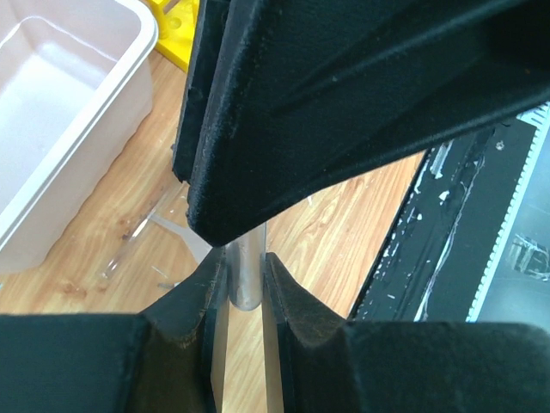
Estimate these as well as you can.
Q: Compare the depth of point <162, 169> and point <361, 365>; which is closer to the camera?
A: point <361, 365>
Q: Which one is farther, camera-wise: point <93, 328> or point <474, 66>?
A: point <474, 66>
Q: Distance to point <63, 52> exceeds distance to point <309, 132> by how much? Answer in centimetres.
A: 37.0 cm
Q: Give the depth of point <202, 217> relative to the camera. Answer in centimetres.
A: 8.2 cm
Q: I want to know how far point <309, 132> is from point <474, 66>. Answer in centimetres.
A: 3.5 cm
